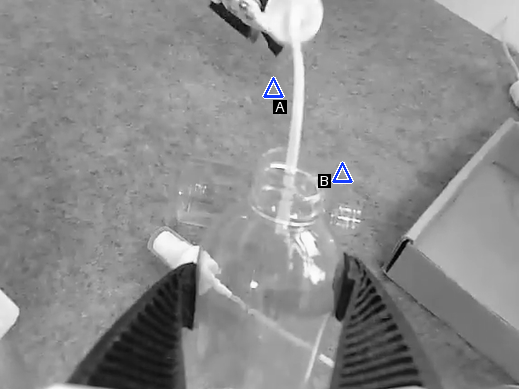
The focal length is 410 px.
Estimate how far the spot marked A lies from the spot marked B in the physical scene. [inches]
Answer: 4.2
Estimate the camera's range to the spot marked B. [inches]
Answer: 11.8
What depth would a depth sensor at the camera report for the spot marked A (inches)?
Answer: 14.0
